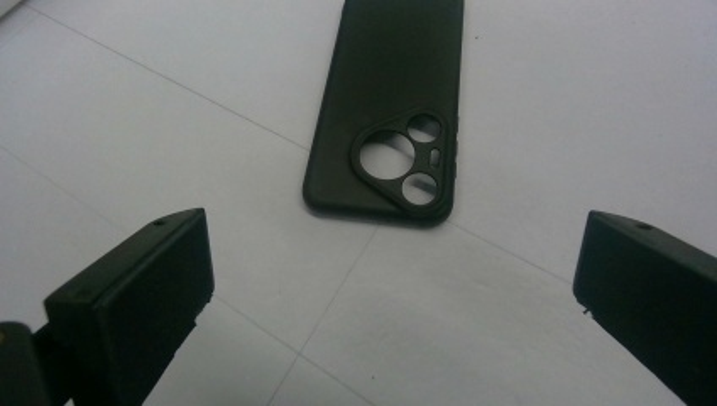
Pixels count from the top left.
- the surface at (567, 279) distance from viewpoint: 0.17 m
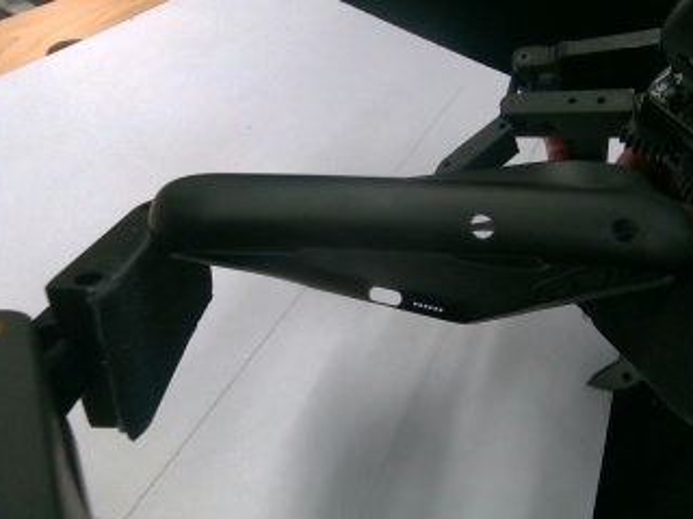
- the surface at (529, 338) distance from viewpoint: 0.31 m
